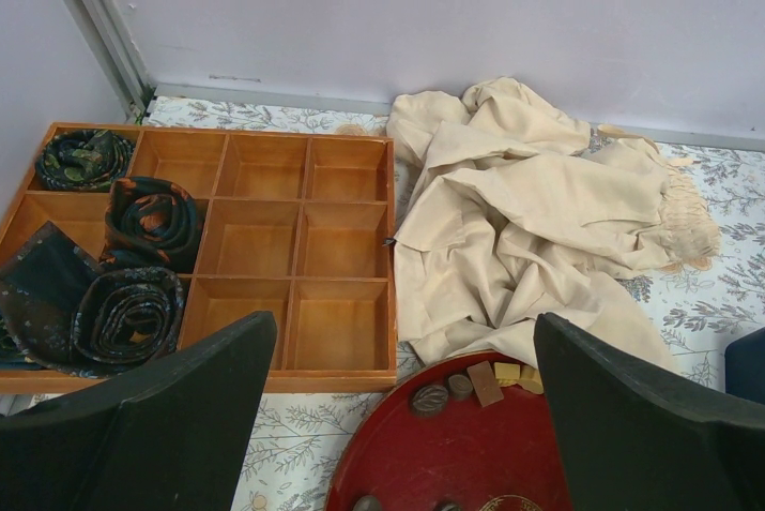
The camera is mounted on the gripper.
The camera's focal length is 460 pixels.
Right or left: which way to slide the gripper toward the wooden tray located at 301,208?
Left.
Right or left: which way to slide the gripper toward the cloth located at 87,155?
Left.
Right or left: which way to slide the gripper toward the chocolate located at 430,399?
Right.
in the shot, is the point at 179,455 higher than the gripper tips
No.
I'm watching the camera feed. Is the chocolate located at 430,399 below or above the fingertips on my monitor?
Below.
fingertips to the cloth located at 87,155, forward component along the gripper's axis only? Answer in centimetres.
25.6 centimetres.
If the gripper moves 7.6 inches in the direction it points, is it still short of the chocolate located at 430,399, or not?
No.
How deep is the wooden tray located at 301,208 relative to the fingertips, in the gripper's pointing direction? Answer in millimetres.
241 millimetres.
